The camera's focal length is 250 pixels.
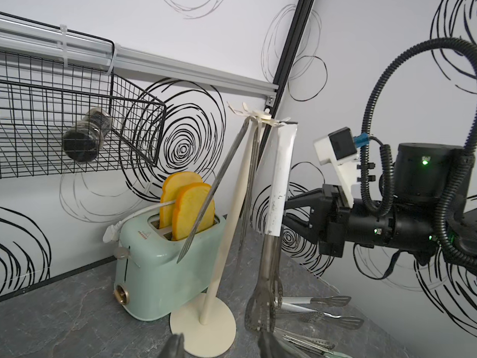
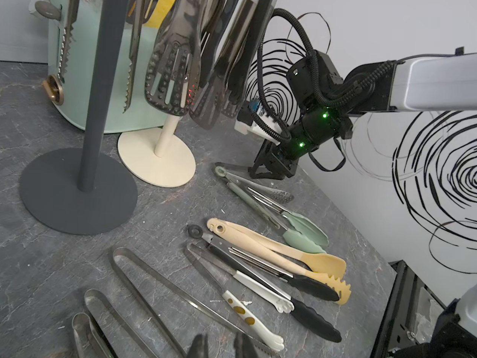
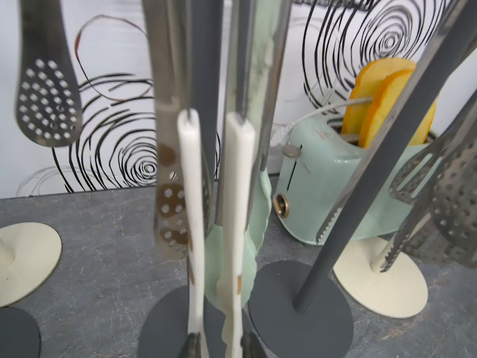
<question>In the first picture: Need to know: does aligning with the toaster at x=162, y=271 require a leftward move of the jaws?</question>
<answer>yes</answer>
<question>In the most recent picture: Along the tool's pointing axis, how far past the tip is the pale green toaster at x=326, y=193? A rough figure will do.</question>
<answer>249 millimetres</answer>
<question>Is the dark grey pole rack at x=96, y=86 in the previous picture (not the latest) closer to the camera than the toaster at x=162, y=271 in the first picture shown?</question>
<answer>yes</answer>
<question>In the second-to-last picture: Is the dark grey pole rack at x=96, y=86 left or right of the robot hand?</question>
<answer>left</answer>
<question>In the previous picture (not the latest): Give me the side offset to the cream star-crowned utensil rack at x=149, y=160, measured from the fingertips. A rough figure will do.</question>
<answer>119 millimetres to the left</answer>
